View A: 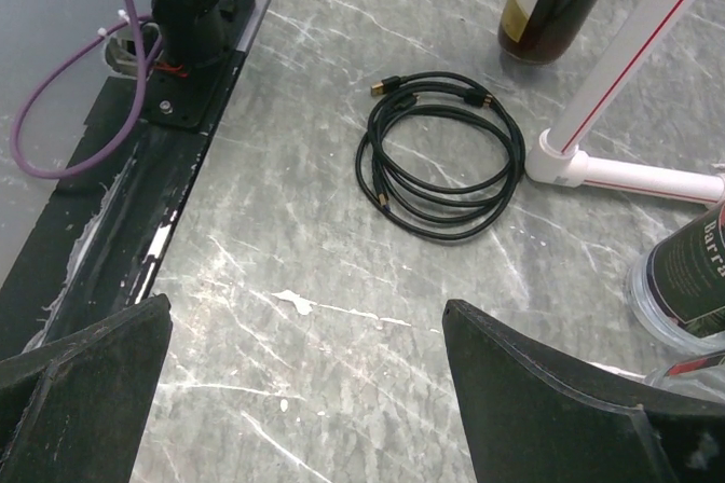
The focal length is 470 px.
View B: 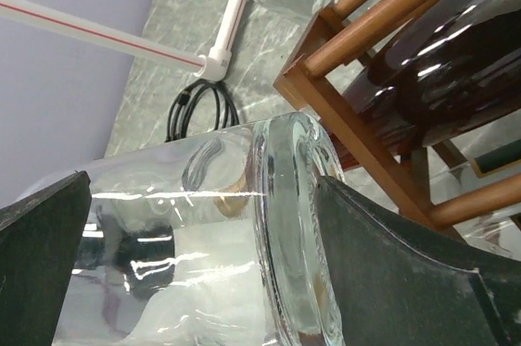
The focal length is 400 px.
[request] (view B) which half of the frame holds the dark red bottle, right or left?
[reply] right
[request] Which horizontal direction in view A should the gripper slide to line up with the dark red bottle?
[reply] right
